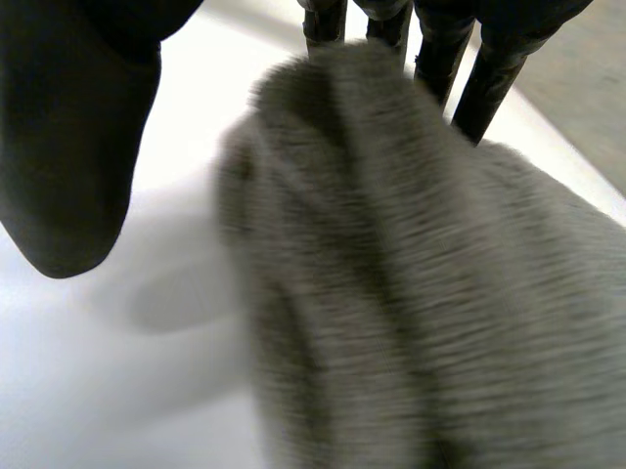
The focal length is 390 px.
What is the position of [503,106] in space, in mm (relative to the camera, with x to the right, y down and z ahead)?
(324, -210, 641)

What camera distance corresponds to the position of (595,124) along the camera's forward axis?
24.18 inches

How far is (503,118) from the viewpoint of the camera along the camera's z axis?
605 mm

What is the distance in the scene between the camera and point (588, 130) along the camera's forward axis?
24.49 inches

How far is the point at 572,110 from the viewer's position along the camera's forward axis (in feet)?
2.096

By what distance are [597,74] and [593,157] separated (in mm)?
132

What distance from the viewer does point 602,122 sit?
1.991ft

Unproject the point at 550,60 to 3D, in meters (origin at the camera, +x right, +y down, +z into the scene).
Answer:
(0.418, -0.298, 0.663)

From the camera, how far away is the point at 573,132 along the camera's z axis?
2.100 feet

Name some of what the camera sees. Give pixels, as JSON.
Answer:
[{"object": "towel", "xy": [411, 293]}]

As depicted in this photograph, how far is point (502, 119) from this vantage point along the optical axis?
60.2 cm

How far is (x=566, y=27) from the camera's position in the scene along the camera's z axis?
642mm
